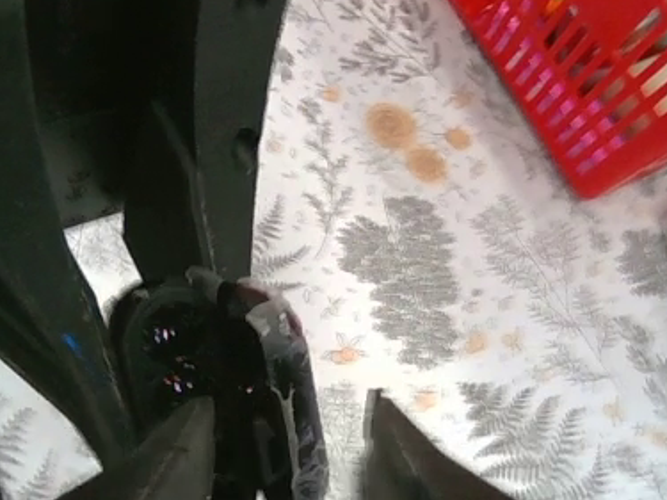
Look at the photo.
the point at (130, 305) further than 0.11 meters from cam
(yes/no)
Yes.
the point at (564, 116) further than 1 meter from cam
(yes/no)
No.
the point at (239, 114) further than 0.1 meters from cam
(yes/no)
Yes.
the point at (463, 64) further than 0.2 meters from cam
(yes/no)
Yes.
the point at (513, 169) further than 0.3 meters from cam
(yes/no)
Yes.
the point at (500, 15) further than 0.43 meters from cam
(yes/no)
Yes.
